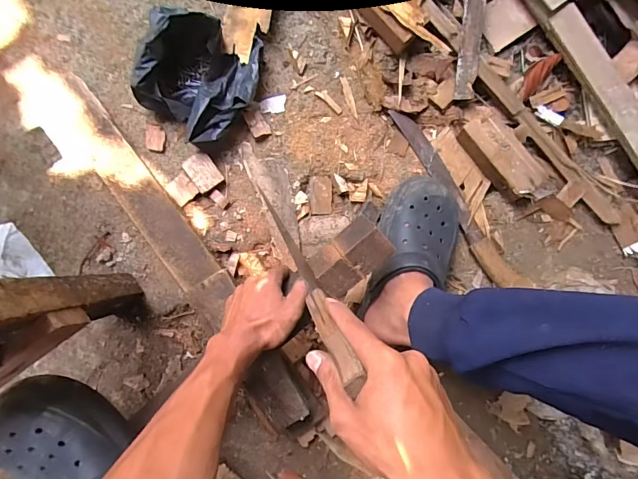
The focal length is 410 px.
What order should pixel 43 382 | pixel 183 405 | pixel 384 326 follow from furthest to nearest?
1. pixel 384 326
2. pixel 43 382
3. pixel 183 405

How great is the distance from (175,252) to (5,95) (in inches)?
14.32

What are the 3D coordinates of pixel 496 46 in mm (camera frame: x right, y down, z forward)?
(288, -314, 683)

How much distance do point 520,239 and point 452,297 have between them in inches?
9.98

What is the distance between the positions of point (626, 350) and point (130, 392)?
2.012 ft

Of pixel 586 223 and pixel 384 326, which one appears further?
pixel 586 223

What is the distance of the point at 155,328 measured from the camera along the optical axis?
2.032 ft

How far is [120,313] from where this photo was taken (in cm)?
60.6

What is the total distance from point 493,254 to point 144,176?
0.535 meters

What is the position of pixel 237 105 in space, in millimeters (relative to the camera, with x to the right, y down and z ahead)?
(-120, -195, 597)

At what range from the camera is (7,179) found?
0.606m

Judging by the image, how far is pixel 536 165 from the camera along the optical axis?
0.647 metres

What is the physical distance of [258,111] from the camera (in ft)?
2.130

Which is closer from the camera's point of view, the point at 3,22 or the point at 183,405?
the point at 183,405

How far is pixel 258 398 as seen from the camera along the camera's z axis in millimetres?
546

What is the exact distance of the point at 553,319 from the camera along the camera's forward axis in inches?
15.64

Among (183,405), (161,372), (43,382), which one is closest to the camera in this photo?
(183,405)

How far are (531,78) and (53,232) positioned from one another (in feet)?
2.552

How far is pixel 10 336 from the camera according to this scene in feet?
1.067

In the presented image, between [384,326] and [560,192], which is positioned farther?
[560,192]

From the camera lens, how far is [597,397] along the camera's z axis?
0.344 meters

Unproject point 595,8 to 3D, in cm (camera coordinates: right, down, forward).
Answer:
(43.4, -36.3, 66.7)

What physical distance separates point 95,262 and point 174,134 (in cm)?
23.0
